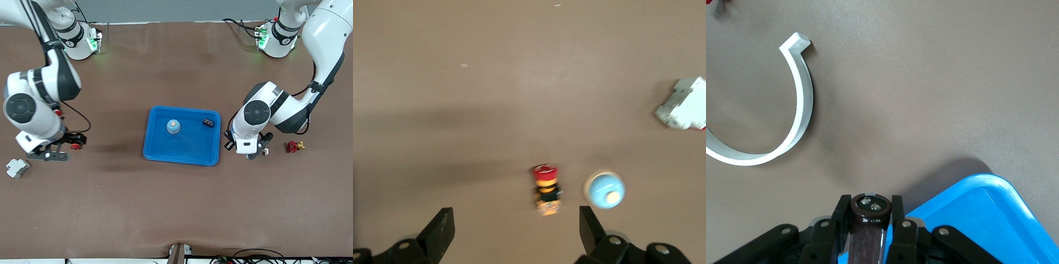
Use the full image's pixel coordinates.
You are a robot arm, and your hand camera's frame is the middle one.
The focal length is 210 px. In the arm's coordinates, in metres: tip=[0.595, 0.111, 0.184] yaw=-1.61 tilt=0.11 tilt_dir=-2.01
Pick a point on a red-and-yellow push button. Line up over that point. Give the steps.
Red-and-yellow push button: at (546, 197)
Going straight down, the gripper lands at: (510, 151)
Offset right in the image ≈ 0.055 m
Offset up in the image ≈ -0.072 m
Image right, in the arm's axes = (cos(yaw), sin(yaw)) = (cos(-1.61), sin(-1.61)) = (-0.039, -0.999)
Image up, in the arm's axes = (-sin(yaw), cos(yaw)) = (0.999, -0.039)
Move = offset right · image right + offset up · image up = 0.055 · (-0.039, -0.999) + (-0.072) · (0.999, -0.039) = (-0.074, -0.052) m
Goal = tip + move = (0.595, 0.111) + (-0.074, -0.052) = (0.521, 0.059) m
Distance to move = √((-0.074)² + (-0.052)²) = 0.090 m
Lined up before moving (within 0.02 m)? 0.090 ≥ 0.02, so no
